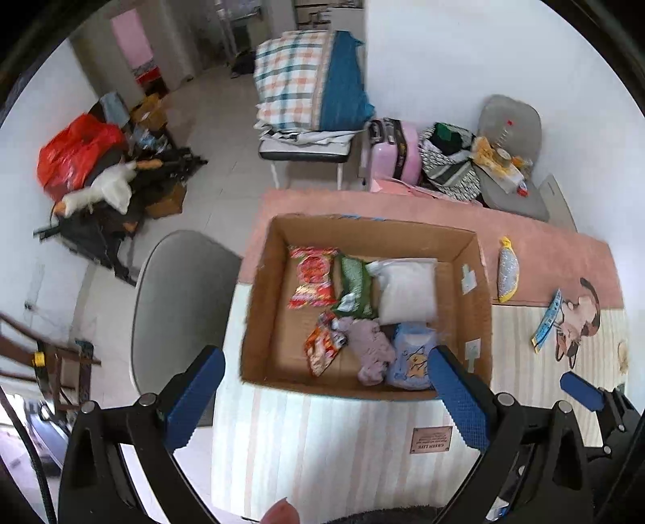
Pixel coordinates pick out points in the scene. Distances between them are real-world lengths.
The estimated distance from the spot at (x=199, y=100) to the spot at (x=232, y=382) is 3351 mm.
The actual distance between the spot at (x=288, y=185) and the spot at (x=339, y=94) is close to 729 mm.
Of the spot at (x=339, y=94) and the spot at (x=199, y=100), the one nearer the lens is the spot at (x=339, y=94).
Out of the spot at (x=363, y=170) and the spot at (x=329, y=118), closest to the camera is the spot at (x=329, y=118).
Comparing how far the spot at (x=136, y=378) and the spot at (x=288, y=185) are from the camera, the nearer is the spot at (x=136, y=378).
